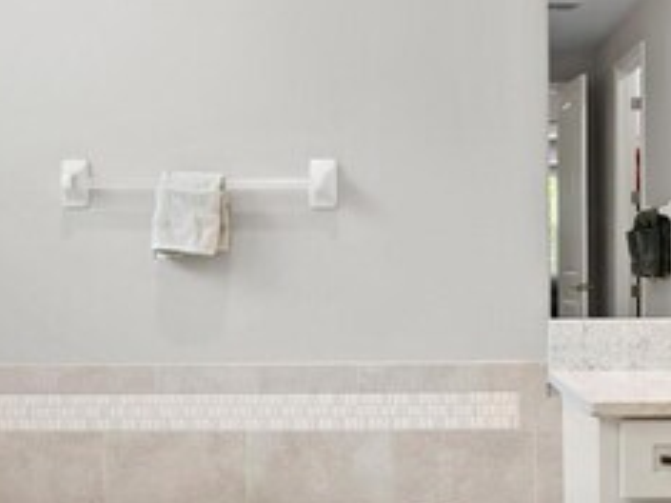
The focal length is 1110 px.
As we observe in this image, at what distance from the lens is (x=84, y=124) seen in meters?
2.68

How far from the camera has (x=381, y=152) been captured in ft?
8.61

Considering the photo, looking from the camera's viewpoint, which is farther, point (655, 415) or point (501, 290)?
point (501, 290)

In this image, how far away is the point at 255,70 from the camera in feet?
8.67

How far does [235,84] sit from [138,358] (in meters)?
0.69

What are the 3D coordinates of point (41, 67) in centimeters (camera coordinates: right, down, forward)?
(-69, -44, 269)

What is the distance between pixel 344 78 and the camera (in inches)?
103

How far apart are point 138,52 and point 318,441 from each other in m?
1.01

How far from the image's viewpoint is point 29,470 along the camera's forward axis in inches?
106

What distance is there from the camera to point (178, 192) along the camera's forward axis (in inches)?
101

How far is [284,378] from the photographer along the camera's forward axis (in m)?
2.64

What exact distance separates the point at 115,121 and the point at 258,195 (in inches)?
15.0

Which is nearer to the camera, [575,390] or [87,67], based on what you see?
[575,390]

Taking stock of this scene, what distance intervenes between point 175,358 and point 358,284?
1.53 feet

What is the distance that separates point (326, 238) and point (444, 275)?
29 cm

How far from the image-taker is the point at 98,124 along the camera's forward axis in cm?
268

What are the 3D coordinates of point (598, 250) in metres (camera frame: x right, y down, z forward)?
(0.63, 0.00, 2.60)

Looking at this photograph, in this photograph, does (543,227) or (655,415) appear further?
(543,227)

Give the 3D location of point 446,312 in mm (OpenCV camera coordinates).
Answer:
(268, 146, 2627)

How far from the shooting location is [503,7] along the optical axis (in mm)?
2608

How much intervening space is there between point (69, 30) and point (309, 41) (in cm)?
57
